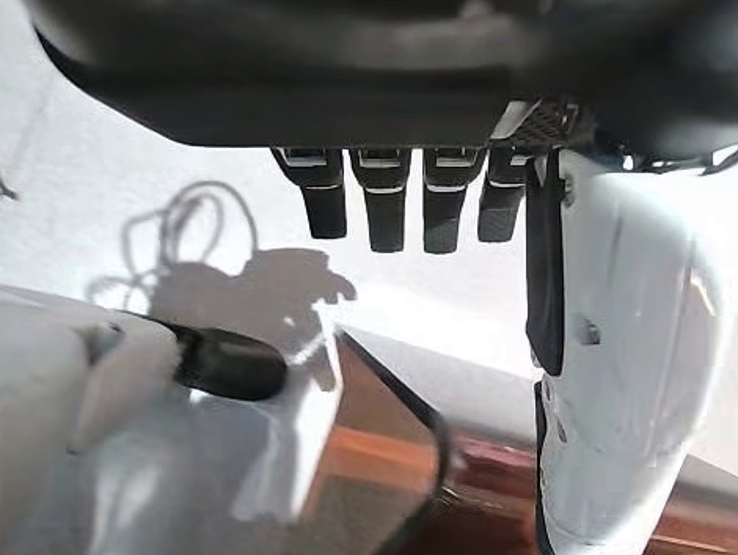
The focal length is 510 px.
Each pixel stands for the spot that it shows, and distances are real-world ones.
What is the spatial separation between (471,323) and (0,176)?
20.00 inches

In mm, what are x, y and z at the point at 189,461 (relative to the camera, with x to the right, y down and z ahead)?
(-175, 182, 523)

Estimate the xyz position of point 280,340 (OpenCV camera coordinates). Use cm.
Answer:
(-9.3, 6.9, 56.4)

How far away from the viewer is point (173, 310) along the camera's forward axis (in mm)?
542

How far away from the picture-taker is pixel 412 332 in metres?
0.602

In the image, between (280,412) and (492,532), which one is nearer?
(492,532)

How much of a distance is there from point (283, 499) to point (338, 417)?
0.097 m

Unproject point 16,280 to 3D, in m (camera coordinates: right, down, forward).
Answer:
(-0.326, 0.004, 0.514)

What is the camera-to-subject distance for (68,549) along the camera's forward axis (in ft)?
1.595

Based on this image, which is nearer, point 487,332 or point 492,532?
point 492,532

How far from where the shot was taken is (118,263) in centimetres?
53.6

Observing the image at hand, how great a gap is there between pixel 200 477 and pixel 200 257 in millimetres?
221

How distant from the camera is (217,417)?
536 mm

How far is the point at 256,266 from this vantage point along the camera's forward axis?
569 mm

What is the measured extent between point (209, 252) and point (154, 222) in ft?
0.197

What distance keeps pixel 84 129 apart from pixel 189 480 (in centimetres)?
36.4

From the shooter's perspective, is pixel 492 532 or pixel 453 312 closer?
pixel 492 532

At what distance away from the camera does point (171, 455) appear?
0.520 metres

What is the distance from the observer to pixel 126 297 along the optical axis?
533 millimetres

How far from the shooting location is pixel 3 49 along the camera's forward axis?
53.9cm

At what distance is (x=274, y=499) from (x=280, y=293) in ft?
0.701
